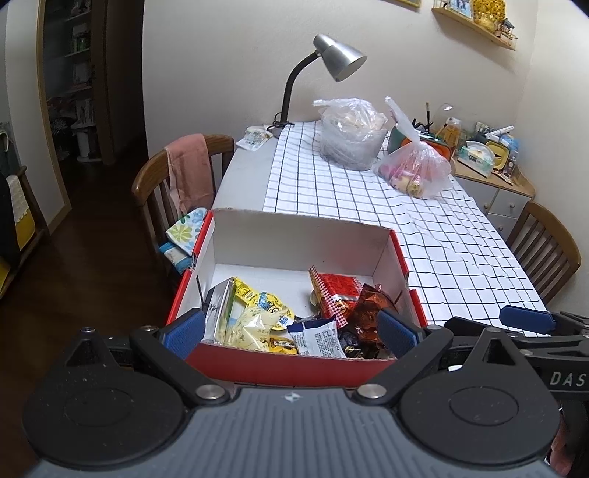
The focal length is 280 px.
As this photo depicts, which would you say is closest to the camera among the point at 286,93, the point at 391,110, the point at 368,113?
the point at 391,110

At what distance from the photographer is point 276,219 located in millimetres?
398

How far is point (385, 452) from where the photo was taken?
3.9 centimetres

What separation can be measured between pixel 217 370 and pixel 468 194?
110.6cm

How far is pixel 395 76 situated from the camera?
3.087 feet

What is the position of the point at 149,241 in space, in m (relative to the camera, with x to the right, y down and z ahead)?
(-0.401, -0.010, 0.707)

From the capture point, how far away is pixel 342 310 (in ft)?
1.15

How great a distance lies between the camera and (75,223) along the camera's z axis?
151.8 cm

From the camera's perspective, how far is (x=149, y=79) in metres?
0.90

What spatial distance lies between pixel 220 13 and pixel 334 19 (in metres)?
0.44

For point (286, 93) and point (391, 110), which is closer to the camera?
point (391, 110)

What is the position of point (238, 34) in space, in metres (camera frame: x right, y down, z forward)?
(-0.205, -0.816, 0.824)

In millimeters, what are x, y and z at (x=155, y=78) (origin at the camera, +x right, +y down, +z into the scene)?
(-572, -702, 903)

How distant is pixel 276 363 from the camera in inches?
9.81

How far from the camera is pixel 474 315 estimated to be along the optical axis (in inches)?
16.53

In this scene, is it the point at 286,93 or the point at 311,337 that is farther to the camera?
the point at 286,93

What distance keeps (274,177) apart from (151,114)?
0.77m

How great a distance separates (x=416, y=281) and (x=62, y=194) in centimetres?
224.7

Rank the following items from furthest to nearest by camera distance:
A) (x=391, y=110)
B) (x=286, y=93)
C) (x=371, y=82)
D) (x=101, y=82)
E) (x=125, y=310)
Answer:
(x=101, y=82)
(x=125, y=310)
(x=371, y=82)
(x=286, y=93)
(x=391, y=110)

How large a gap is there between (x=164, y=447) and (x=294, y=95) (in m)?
1.16

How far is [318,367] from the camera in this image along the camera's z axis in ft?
0.82

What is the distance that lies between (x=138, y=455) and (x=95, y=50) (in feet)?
9.39
